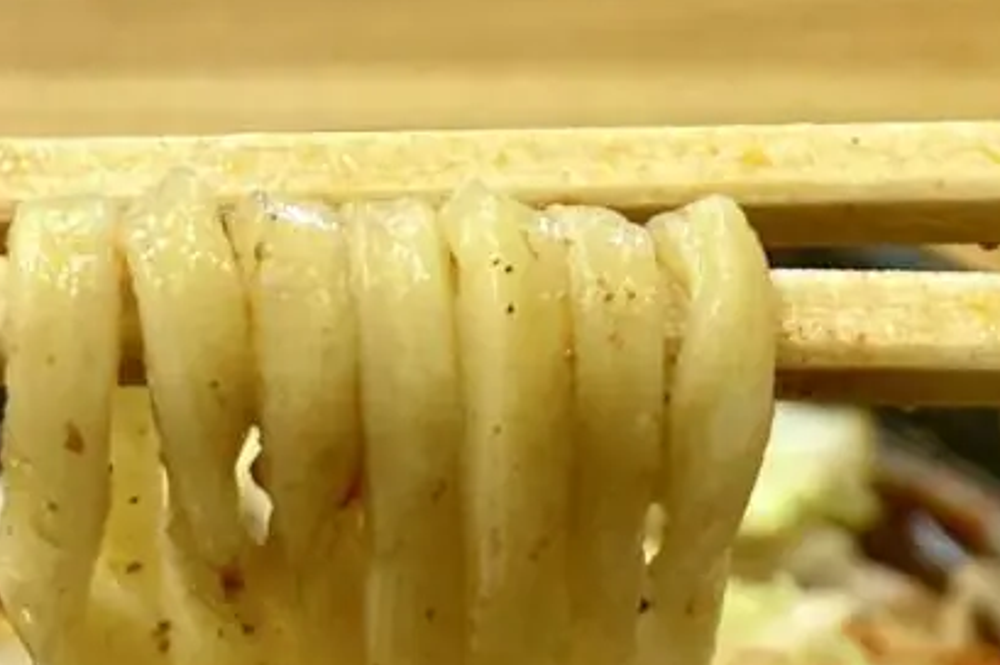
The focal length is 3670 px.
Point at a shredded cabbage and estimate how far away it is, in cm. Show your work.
Pixel: (812, 473)
Edge pixels: (756, 541), (861, 414)
Size in pixels = √((861 − 756)² + (541 − 414)²) = 165 px
Actual size ≈ 1.4 cm
Distance from the camera = focal length × actual size / size in pixels = 3670 × 1.4 / 165 = 31.1 cm
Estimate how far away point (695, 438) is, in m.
0.202
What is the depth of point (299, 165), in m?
0.212
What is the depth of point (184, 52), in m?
0.373
